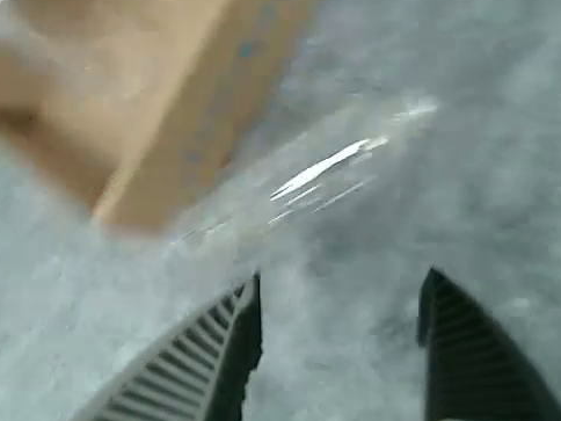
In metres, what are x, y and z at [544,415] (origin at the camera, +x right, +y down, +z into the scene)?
(0.040, 0.031, 0.078)

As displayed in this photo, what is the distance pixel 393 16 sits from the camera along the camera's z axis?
20.9 centimetres

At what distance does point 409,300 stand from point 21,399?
210 millimetres

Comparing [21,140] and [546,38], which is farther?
[21,140]

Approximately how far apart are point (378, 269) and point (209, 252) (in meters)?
0.078

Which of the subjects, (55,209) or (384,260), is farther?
(55,209)

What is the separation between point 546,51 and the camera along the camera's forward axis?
180 millimetres

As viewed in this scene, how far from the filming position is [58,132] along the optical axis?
30.5cm

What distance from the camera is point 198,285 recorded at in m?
0.234

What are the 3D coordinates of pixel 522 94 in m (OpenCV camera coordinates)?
(0.086, -0.041, 0.182)

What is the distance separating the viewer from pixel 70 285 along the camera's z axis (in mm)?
271

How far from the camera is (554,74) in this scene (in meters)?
0.178

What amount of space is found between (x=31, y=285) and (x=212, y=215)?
11.7 cm

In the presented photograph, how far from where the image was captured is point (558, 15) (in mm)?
180

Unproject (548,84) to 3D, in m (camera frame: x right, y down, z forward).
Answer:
(0.093, -0.044, 0.178)

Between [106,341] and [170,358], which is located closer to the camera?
[170,358]

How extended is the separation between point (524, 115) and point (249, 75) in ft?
0.388

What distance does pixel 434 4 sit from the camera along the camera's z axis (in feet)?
0.662

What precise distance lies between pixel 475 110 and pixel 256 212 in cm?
9.7

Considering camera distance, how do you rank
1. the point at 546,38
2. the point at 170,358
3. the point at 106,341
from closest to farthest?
the point at 170,358
the point at 546,38
the point at 106,341

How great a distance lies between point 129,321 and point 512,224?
0.573ft

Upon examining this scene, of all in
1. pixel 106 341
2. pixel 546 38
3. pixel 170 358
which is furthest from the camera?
pixel 106 341

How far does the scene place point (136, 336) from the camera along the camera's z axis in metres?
0.247
